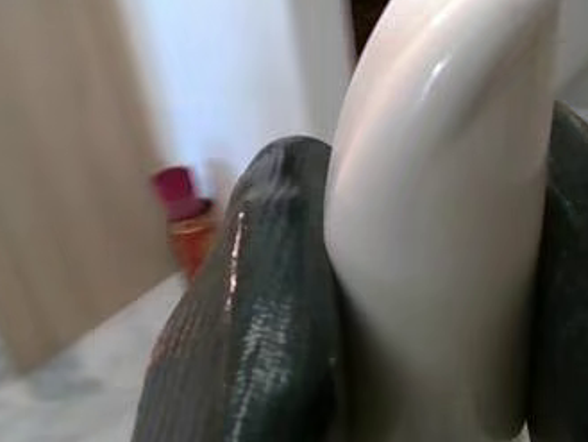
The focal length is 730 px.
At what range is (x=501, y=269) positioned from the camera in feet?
0.201

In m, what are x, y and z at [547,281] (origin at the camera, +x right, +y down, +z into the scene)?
(0.023, 0.005, 0.063)

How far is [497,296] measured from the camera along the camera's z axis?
63mm

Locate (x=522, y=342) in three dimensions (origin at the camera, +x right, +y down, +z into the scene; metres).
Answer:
(0.022, 0.011, 0.068)

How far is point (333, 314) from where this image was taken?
0.063m

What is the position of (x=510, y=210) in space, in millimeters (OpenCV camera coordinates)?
(18, -1, 59)

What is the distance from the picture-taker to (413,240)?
0.060m

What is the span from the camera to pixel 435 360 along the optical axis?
0.066 metres

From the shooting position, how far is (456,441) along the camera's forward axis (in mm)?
74

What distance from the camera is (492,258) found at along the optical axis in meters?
0.061

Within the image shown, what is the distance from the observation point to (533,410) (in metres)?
0.067

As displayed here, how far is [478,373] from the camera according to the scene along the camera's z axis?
0.222ft
